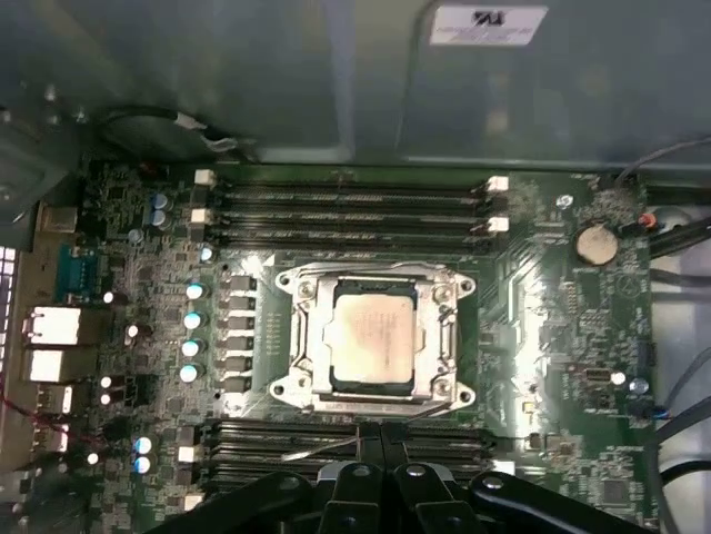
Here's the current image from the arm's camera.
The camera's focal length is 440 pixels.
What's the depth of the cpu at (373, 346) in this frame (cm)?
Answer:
Roughly 22 centimetres.
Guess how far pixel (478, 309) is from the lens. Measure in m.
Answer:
Close to 0.23 metres.
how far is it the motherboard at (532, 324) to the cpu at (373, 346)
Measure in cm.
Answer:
Around 8 centimetres.
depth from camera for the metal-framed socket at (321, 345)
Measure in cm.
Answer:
I'd estimate 22 centimetres.
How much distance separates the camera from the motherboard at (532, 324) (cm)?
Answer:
Maybe 23 centimetres.
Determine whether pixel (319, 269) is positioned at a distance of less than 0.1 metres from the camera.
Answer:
No
